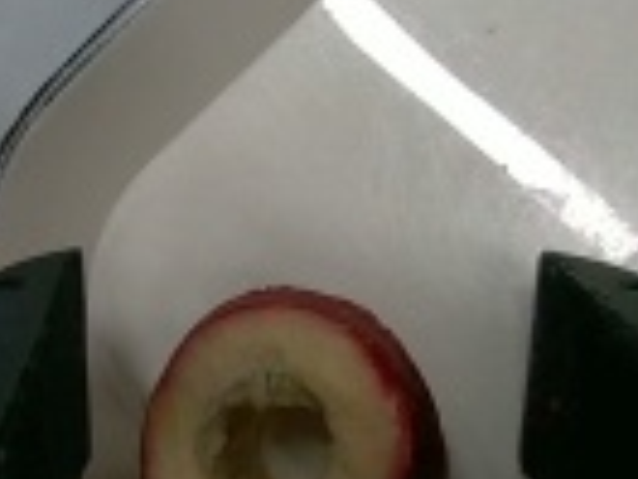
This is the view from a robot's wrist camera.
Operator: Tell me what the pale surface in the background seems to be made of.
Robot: It seems to be a smooth, shiny material such as glazed ceramic, enamel or plastic.
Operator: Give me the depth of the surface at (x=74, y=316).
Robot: 9.3 cm
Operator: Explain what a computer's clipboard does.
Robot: It temporarily holds copied or cut data so that it can be pasted somewhere else.
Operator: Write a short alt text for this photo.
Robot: A round, red-edged piece with a pale inside and a hollow center sits on a glossy white surface between two dark gripper fingers.
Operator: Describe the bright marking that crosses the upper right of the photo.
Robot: It is a bright white diagonal streak, apparently a reflection of light, with a ragged edge toward its lower end.
